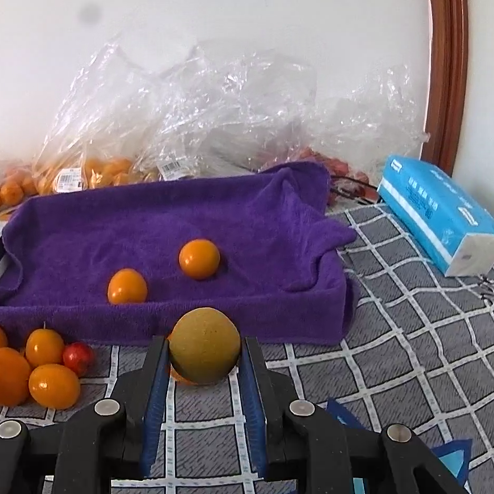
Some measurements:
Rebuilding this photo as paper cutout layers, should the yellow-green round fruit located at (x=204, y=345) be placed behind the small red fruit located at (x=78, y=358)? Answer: no
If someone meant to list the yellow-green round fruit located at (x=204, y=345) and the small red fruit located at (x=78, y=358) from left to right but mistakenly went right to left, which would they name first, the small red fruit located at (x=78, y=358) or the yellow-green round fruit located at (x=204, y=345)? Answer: the yellow-green round fruit
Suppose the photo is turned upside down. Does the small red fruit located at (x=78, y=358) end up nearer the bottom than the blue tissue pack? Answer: no
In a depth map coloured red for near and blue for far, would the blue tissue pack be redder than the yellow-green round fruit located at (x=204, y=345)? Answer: no
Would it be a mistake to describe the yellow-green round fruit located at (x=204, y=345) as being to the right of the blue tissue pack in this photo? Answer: yes
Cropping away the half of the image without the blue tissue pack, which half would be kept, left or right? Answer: right
